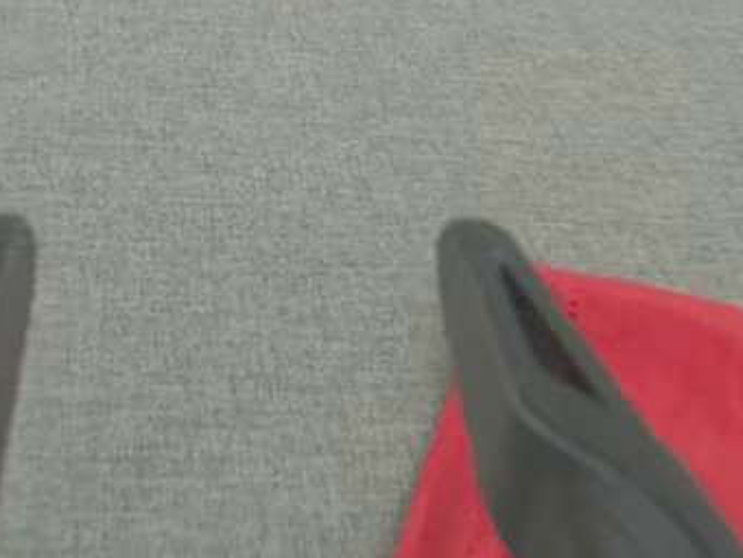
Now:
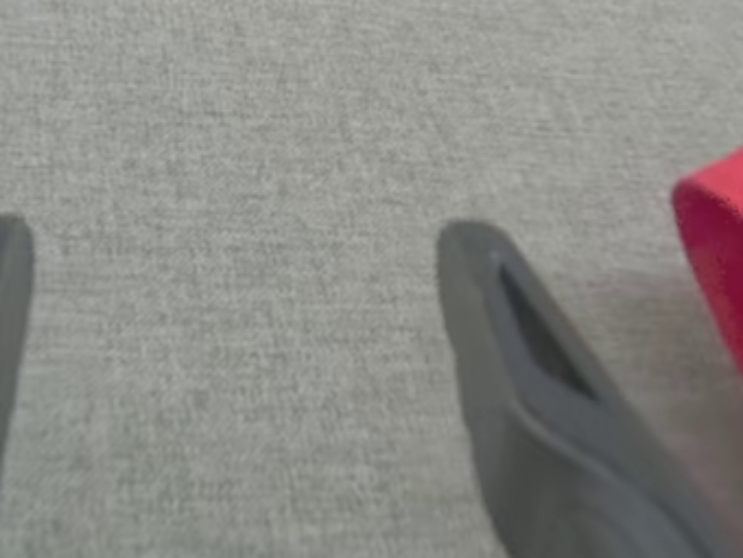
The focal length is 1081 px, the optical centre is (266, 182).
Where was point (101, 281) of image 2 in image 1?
[265, 415]
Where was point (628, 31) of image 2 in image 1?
[712, 176]
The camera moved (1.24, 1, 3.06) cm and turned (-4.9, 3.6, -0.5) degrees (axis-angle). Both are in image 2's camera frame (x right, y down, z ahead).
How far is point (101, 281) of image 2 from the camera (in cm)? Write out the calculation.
Same point in image 1: (265, 415)
Lens distortion: small
Without the rotation = (265, 415) rotated by (4.9, -3.6, 0.5) degrees = (196, 320)
Parallax in x = 196 - 101 = 95 px
Pixels from centre = 196 - 266 = -70 px
Depth = (focal length × move right - pixels from centre × move ahead) / parallax = (1081 × 1.24 - (-70) × 3.06) / 95 = (1340.44 - (-214.2)) / 95 = 1554.64 / 95 = 16.4 cm
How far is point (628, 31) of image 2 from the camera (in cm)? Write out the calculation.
Same point in image 1: (712, 176)
Lens distortion: small
Without the rotation = (712, 176) rotated by (4.9, -3.6, 0.5) degrees = (636, 88)
Parallax in y = 88 - 31 = 57 px
Pixels from centre = 88 - 182 = -94 px
Depth = (focal length × move down - pixels from centre × move ahead) / parallax = (1081 × 1 - (-94) × 3.06) / 57 = (1081 - (-287.64)) / 57 = 1368.64 / 57 = 24.0 cm
